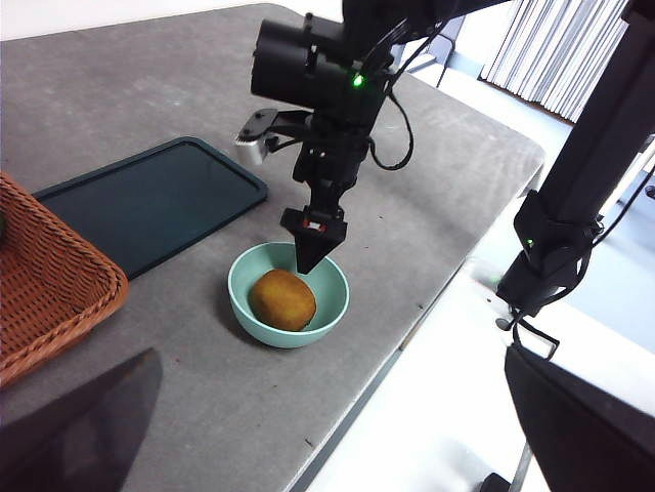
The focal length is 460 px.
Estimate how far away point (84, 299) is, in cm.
42.1
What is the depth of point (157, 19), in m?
0.953
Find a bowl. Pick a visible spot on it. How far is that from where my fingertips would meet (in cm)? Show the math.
Where the fingertips would meet: pixel (338, 358), depth ~ 12.3 cm
Bowl: pixel (333, 297), depth ~ 48.6 cm
Forward = object depth - fingertip depth = 48.6 - 12.3 = 36.3 cm
Right of the fingertips ~ -0.3 cm
Down from the fingertips ~ 2.4 cm
Total distance = sqrt(forward**2 + right**2 + down**2) = sqrt(36.3**2 + (-0.3)**2 + 2.4**2) = 36.4 cm
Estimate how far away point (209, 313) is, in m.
0.479
